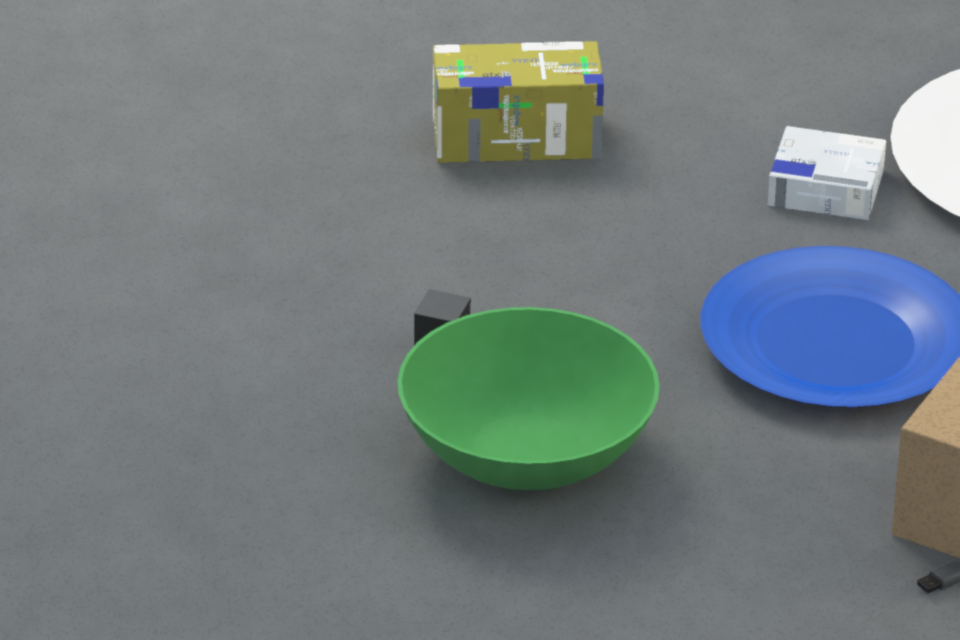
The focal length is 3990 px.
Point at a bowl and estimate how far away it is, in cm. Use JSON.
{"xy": [528, 395], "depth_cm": 287.7}
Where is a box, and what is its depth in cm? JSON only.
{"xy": [517, 102], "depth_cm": 311.0}
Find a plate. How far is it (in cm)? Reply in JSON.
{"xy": [834, 325], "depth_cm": 295.9}
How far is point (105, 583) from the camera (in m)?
2.715
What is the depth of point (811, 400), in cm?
285.9
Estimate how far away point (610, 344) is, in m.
2.860
